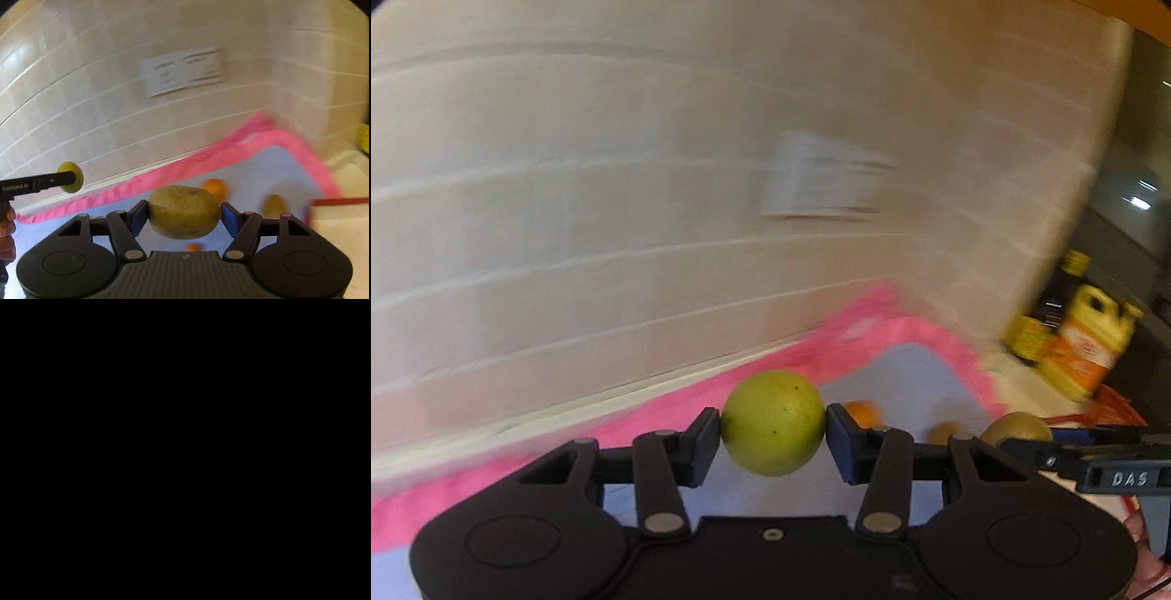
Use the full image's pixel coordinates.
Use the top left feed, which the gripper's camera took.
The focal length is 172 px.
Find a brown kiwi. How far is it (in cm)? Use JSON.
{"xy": [183, 211], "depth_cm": 11.1}
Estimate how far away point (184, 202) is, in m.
0.11
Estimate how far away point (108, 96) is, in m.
0.32
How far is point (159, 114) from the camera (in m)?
0.38
